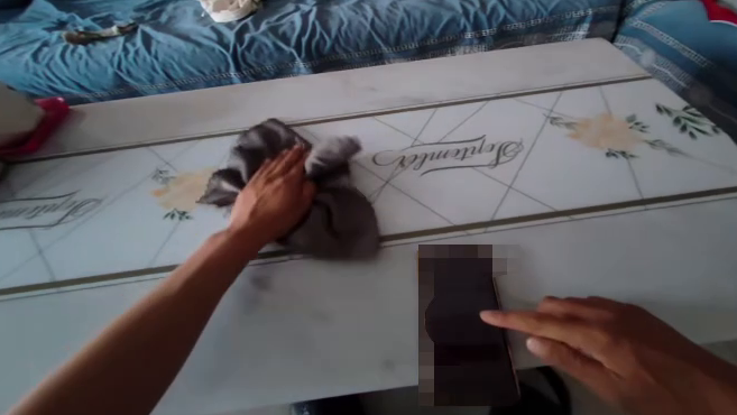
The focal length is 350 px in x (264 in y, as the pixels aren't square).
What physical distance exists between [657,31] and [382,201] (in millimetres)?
959

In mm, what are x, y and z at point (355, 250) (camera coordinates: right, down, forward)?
(-13, 58, 417)

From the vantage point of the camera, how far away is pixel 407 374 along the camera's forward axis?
38.5 cm

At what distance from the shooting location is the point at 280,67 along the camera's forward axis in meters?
0.886

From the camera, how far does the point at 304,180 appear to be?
1.534 feet

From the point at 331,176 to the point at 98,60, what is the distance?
35.79 inches

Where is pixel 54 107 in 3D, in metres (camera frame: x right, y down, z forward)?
(-0.587, -0.252, 0.655)

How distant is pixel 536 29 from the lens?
801 millimetres

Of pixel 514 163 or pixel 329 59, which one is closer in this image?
pixel 514 163

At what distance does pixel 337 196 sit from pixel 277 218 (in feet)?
0.258

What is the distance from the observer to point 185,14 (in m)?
0.950

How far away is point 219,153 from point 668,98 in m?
0.710

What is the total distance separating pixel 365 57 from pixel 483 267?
0.788 metres

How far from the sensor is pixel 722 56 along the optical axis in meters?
0.622

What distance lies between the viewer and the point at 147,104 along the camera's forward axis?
2.136 feet

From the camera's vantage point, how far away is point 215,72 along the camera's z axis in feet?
2.928

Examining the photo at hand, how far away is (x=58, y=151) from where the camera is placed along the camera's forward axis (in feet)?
2.070

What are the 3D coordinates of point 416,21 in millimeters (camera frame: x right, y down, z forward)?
(122, -631, 776)

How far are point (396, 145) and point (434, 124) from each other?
7.6 centimetres
